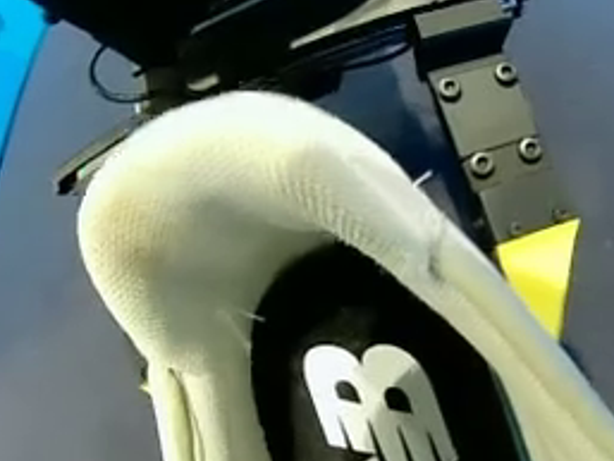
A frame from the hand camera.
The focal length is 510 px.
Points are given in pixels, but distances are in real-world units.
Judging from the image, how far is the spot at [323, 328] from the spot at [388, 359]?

1.7 cm.

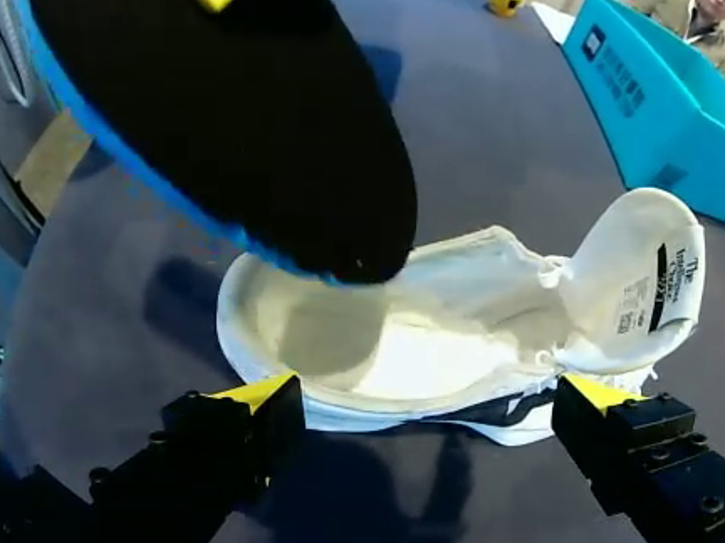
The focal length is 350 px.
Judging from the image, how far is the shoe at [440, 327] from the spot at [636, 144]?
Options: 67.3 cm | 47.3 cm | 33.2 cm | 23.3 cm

33.2 cm

